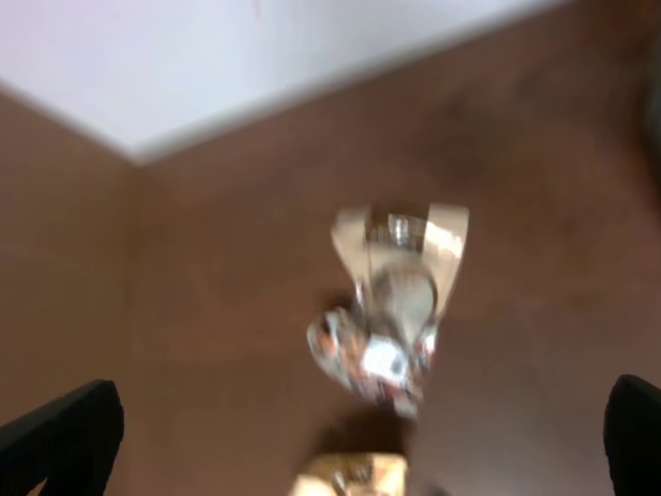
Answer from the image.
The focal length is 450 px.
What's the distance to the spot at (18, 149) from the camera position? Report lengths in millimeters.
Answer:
That's 572 millimeters.
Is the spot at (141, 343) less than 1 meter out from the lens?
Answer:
Yes
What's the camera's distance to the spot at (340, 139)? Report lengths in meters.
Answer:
About 0.608 meters from the camera.
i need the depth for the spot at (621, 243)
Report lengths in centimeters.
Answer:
44.3 centimeters or so.
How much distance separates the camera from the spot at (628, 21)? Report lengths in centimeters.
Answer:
That's 49.1 centimeters.
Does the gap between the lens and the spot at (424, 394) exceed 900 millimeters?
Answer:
No
